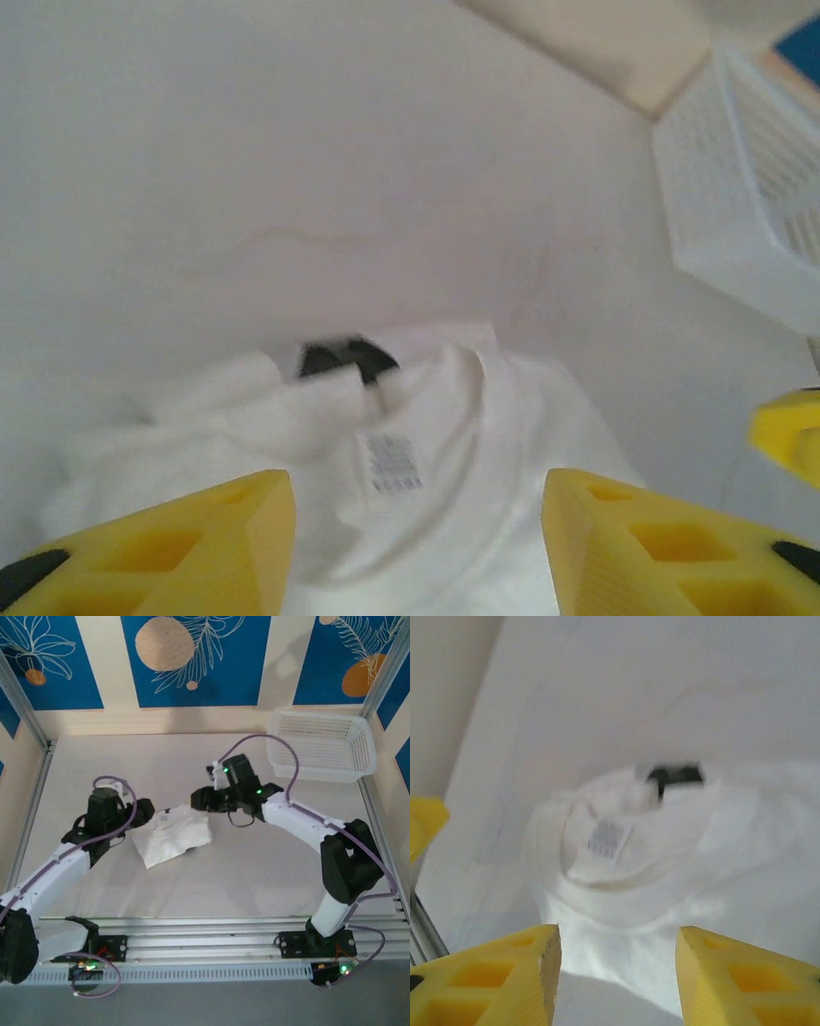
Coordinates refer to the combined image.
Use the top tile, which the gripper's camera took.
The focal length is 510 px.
Compared with the jaws, the label at pixel (391, 464) is off to the left.
In the photo, the t-shirt at pixel (512, 430) is found to the right of the gripper.
Counting only the direction the gripper points, the t-shirt at pixel (512, 430) is ahead of the jaw tips by 12 centimeters.
The fingertips would draw even with the label at pixel (391, 464) after a forward move of 9 centimeters.
